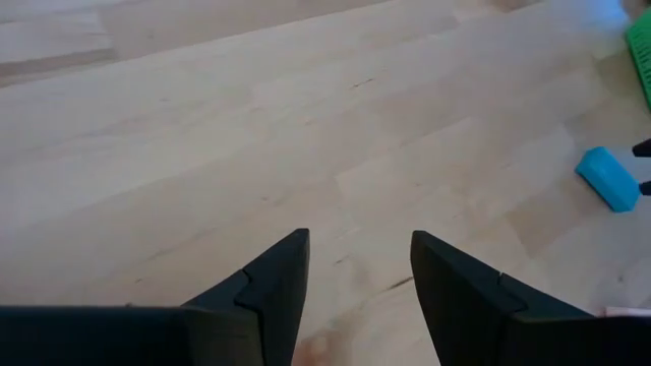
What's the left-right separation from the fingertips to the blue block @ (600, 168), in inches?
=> For the blue block @ (600, 168): 10.3 in right.
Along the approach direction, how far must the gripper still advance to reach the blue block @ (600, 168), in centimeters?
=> Looks like 21.8 cm.
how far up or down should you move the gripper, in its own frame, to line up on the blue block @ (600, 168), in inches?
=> You'd move 1.5 in down.
